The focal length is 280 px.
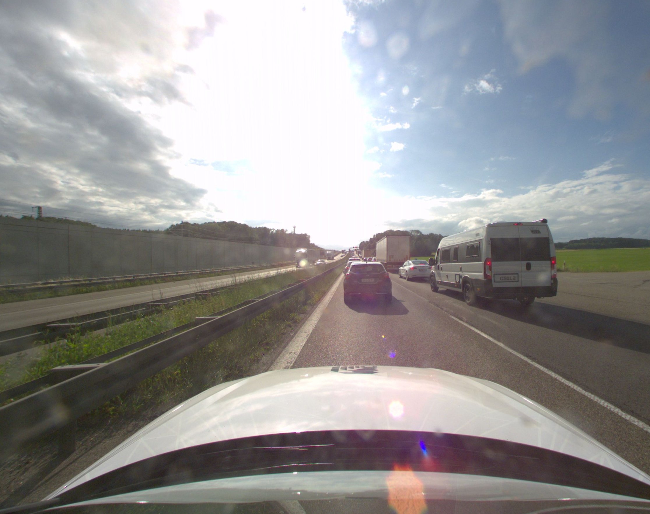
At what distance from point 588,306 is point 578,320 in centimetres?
275

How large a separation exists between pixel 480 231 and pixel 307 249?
60.8m

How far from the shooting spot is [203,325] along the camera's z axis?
15.0 feet

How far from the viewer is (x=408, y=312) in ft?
25.6

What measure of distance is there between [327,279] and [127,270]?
87.8 feet

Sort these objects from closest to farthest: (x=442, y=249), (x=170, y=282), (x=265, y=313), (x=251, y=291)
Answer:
(x=265, y=313) < (x=251, y=291) < (x=442, y=249) < (x=170, y=282)

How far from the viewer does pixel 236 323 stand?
4.77 m

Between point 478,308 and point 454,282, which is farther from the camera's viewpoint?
point 454,282

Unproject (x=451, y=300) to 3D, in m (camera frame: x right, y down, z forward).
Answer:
(4.59, 1.54, 9.82)

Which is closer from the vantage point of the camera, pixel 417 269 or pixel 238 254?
pixel 417 269

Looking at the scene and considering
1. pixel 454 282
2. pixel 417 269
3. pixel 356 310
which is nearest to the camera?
pixel 356 310

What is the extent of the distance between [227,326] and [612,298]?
40.7ft

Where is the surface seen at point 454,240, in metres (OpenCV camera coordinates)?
(4.86, -0.62, 10.11)

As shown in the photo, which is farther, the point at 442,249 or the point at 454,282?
the point at 442,249

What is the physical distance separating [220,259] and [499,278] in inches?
2090

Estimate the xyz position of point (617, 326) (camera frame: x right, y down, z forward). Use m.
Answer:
(6.18, 1.45, 5.42)

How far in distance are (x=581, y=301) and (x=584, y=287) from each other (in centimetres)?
560

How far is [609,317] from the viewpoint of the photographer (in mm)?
6261

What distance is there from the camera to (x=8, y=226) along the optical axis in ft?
74.4

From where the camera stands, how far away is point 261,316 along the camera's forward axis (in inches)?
260

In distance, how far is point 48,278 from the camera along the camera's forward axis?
25259 millimetres

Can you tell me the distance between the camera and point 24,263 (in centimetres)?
2362

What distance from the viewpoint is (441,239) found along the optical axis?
11.7 metres
